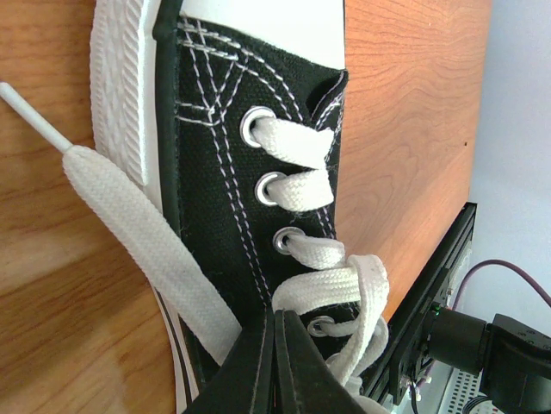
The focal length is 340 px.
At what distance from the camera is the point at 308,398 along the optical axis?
0.055 metres

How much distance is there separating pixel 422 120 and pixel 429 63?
4.8 cm

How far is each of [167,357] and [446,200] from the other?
0.409 m

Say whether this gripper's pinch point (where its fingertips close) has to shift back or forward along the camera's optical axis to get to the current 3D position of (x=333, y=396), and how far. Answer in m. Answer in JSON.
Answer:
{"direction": "back", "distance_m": 0.039}

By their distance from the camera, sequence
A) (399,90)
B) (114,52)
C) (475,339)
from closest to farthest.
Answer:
(114,52) → (399,90) → (475,339)

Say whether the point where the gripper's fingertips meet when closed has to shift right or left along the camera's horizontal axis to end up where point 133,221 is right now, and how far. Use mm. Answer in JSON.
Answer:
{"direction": "left", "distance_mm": 32}

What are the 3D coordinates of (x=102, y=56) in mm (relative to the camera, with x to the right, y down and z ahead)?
(-38, -34, 74)

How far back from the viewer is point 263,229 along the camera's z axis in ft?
0.297

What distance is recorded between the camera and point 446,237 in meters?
0.507

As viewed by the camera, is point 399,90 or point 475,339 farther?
point 475,339

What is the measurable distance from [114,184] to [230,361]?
0.045m

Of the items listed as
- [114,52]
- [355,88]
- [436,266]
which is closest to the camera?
[114,52]

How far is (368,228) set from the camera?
24.3 cm

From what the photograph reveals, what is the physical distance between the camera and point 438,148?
358 mm

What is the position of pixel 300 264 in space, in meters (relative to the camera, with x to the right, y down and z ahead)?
(0.008, 0.016, 0.099)

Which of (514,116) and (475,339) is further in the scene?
(514,116)

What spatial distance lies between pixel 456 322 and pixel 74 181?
0.426 m

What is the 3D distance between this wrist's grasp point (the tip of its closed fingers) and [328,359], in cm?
2.8

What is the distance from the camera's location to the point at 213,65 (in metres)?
0.070

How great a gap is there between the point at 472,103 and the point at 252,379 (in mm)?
510

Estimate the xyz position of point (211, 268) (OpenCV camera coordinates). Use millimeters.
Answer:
(-16, 15, 86)

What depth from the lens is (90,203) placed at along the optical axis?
75mm

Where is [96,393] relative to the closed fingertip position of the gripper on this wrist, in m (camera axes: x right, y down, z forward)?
(-0.053, 0.021, 0.005)

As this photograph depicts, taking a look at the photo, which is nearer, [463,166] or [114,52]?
[114,52]

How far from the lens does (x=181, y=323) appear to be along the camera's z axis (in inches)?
3.57

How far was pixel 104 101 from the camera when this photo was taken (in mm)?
76

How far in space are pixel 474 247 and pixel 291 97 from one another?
70.5 centimetres
